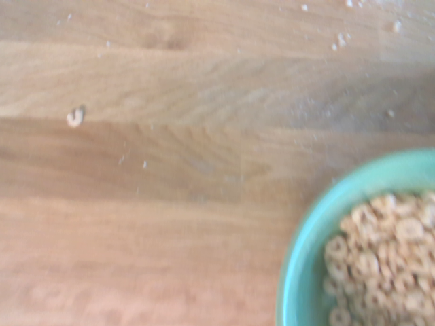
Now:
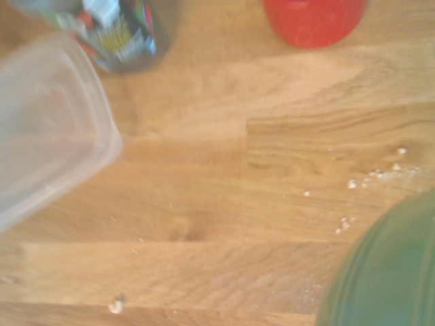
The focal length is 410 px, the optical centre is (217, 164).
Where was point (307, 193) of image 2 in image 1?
[305, 8]
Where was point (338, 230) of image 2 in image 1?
[334, 47]
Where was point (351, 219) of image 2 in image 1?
[347, 37]
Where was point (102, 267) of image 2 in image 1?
[53, 73]
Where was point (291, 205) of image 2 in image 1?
[287, 19]
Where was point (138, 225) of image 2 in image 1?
[102, 27]
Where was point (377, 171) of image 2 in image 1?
out of view
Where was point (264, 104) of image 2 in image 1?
out of view
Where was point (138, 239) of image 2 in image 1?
[103, 43]
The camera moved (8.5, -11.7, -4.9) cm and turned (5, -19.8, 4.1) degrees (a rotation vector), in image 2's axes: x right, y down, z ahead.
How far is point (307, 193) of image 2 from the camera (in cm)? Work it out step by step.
In image 1: (305, 8)
Lens distortion: small
With the camera's turn undone = (305, 8) rotated by (-5, 19.8, -4.1) degrees = (454, 17)
Shift in y = 17 - 193 = -176 px
Pixels from centre = 17 - 164 = -147 px
Depth = (focal length × move down - pixels from centre × move ahead) / shift = (410 × (-11.7) - (-147) × (-4.9)) / (-176) = (-4797 - 720.3) / (-176) = -5517.3 / (-176) = 31.3 cm
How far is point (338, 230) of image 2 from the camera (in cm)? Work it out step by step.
In image 1: (334, 47)
Lens distortion: small
With the camera's turn undone = (334, 47) rotated by (-5, 19.8, -4.1) degrees = (497, 53)
Shift in y = 53 - 230 = -177 px
Pixels from centre = 53 - 164 = -111 px
Depth = (focal length × move down - pixels from centre × move ahead) / shift = (410 × (-11.7) - (-111) × (-4.9)) / (-177) = (-4797 - 543.9) / (-177) = -5340.9 / (-177) = 30.2 cm
